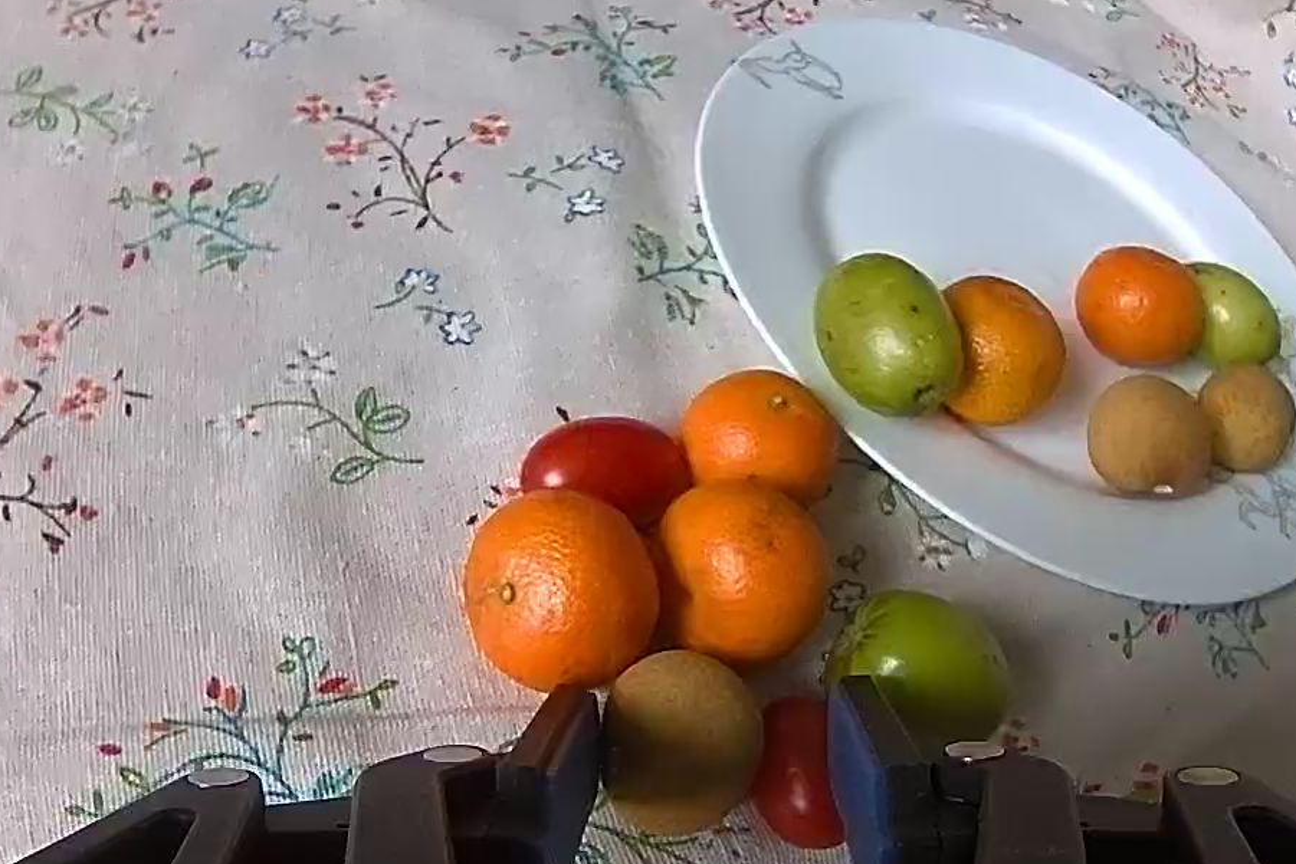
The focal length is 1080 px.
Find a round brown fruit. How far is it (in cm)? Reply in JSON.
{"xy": [1147, 439], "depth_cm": 22.7}
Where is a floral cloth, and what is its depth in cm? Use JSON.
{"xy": [131, 258], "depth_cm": 20.5}
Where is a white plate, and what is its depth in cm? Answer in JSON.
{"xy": [938, 147], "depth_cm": 30.3}
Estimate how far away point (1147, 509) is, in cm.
23.4
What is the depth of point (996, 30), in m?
0.352
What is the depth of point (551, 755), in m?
0.118
